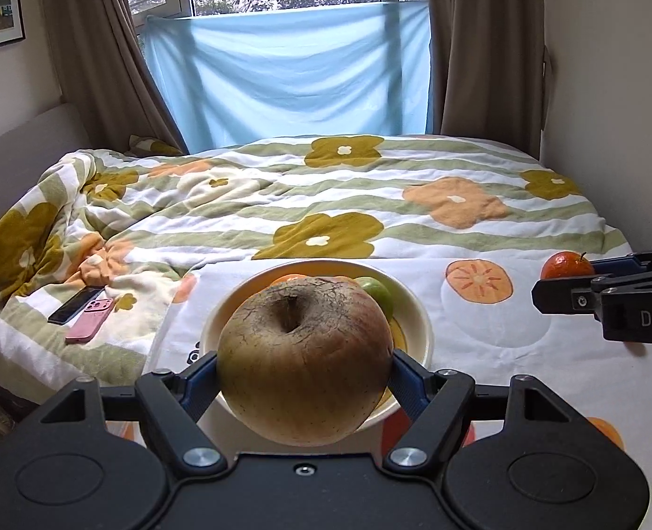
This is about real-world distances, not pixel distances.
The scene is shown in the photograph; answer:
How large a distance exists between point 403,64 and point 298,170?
2.616 feet

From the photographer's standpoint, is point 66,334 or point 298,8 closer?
point 66,334

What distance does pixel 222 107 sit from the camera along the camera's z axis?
1494 millimetres

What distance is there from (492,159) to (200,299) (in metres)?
1.11

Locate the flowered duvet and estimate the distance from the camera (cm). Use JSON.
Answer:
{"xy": [357, 204], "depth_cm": 88.2}

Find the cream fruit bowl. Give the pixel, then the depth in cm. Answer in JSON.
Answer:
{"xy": [419, 315], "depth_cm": 30.2}

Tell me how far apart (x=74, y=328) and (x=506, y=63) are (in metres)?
1.76

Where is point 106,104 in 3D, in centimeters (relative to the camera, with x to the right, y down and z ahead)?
(-104.5, -79.4, 132.3)

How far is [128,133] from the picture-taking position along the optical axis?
147.6 centimetres

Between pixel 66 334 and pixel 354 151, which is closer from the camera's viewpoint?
pixel 66 334

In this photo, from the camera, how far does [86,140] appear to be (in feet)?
4.30

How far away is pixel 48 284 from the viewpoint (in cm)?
68.9

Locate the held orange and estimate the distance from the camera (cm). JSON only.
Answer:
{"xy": [566, 264], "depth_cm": 16.0}

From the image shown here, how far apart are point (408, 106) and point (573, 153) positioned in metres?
0.79

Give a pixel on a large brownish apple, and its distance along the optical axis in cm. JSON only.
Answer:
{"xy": [305, 359], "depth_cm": 10.9}

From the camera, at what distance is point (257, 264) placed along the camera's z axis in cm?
44.3

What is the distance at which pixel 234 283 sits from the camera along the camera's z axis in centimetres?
40.4

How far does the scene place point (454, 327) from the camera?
330mm

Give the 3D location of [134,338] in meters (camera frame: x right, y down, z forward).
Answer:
(-0.355, 0.135, 0.574)

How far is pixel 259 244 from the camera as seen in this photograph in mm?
812

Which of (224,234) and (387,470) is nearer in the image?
(387,470)
